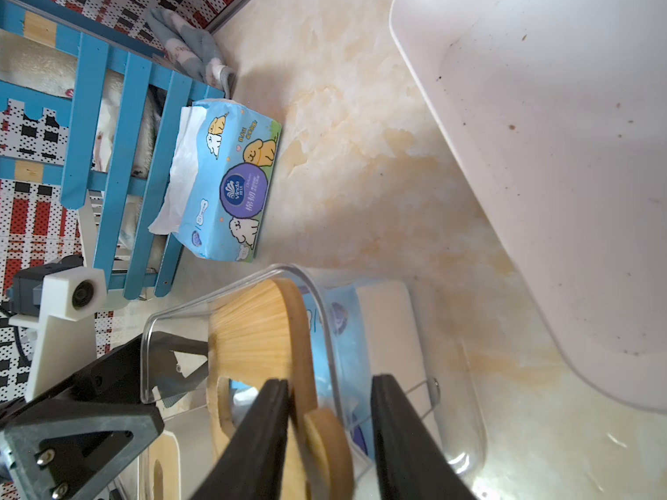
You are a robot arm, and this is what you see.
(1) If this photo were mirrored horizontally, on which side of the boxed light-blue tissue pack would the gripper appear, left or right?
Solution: left
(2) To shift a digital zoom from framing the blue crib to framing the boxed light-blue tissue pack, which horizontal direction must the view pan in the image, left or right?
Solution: right
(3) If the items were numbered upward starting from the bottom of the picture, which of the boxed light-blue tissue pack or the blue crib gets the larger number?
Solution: the blue crib
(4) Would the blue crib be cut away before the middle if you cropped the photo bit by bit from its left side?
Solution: yes
